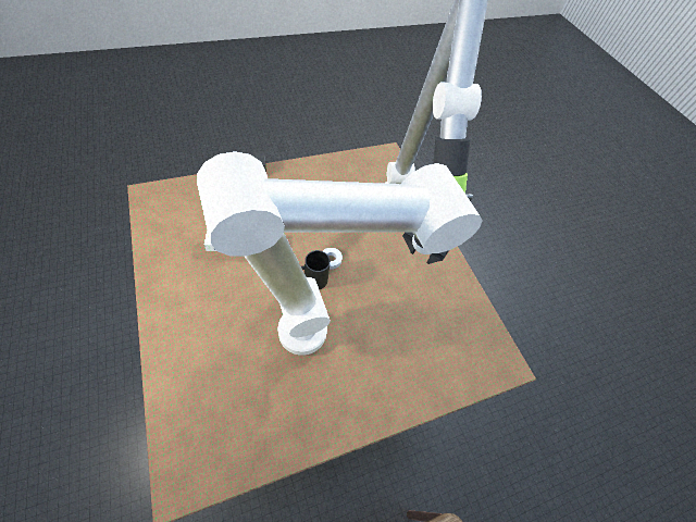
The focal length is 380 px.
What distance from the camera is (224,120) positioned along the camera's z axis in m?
2.458

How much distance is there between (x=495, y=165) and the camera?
2508mm

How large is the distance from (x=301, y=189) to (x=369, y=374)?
1.986ft

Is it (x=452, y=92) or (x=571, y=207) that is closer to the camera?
(x=452, y=92)

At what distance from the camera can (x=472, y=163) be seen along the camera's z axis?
2495 millimetres

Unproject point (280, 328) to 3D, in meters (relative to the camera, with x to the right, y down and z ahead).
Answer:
(-0.174, 0.174, 0.962)

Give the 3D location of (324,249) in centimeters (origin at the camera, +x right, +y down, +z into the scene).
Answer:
(-7.0, -3.4, 112.6)

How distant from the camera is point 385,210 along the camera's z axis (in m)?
0.537

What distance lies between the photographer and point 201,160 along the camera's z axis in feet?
7.370

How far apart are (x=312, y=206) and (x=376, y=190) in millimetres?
99

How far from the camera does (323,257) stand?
3.404ft

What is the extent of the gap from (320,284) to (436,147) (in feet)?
1.572

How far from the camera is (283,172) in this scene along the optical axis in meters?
1.302

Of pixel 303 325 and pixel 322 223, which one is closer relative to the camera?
pixel 322 223

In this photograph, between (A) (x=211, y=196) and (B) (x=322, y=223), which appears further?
(B) (x=322, y=223)

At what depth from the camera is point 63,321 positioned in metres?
1.649

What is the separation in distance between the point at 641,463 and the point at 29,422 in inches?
97.47
